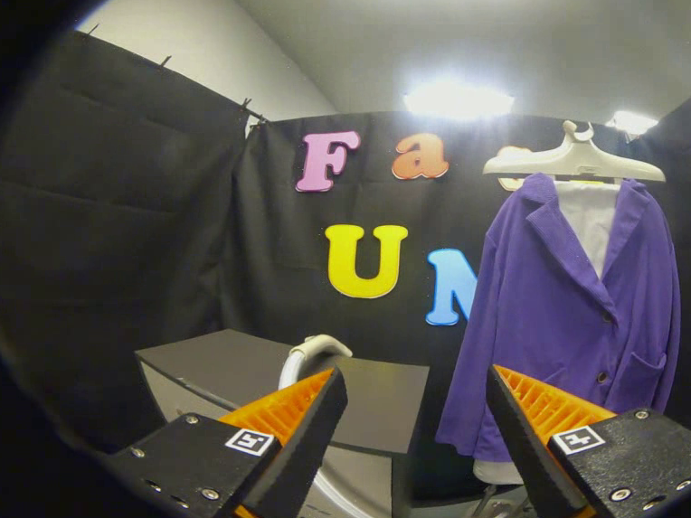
Check whether point x=561, y=73 lies at a greater depth than the hip pocket near x=648, y=375.
(1) No
(2) Yes
2
Who's closer to the camera, point x=275, y=243 or the garment steamer near x=313, y=347?
(1) point x=275, y=243
(2) the garment steamer near x=313, y=347
2
Where along the depth axis is point x=526, y=93, counting from the camera?
(1) 206.4 cm
(2) 109.2 cm
(3) 57.8 cm
(4) 30.6 cm
1
How far away from the viewer does point x=315, y=310 sit?
(1) 51.8 cm
(2) 112.4 cm
(3) 23.8 cm
2
Estimate how far the garment steamer near x=313, y=347 lies from point x=526, y=93 in the physical scene.
(1) 310.9 cm
(2) 195.4 cm
1
What distance is point x=274, y=335 from the camera at?
(1) 219.4 cm
(2) 112.2 cm
(3) 57.4 cm
2
What's the depth of point x=329, y=209 in this frame?
(1) 116.8 cm
(2) 175.6 cm
(3) 264.0 cm
1
What distance separates the hip pocket near x=648, y=375 from point x=449, y=262?
(1) 79.5 cm
(2) 40.0 cm
1
